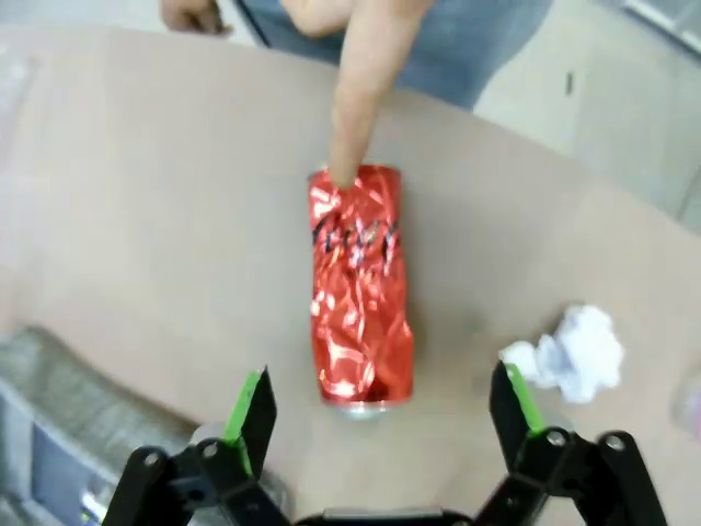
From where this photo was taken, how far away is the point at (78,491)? 264 mm
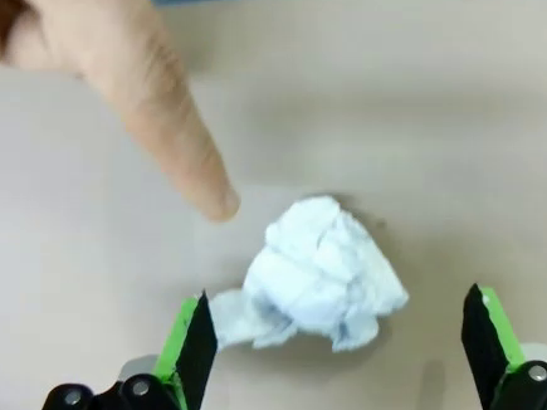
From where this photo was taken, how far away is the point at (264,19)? 180 mm
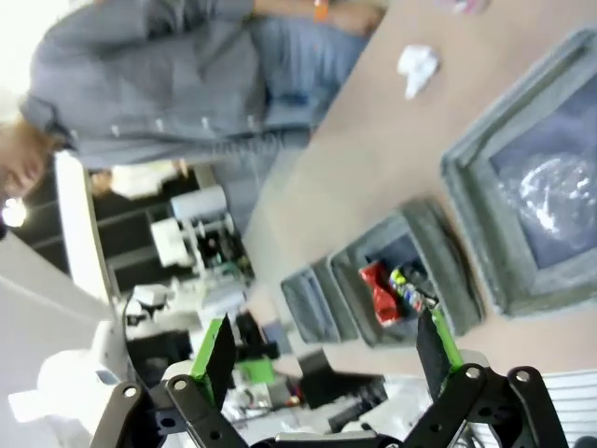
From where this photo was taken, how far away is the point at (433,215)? 488 mm
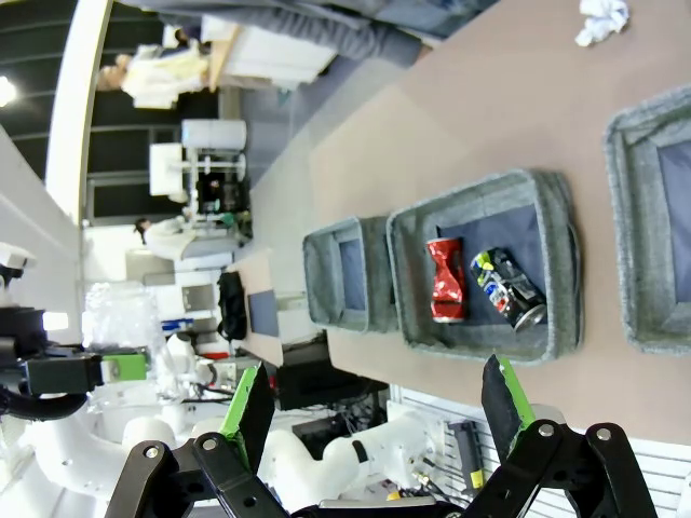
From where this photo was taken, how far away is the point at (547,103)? 422 mm
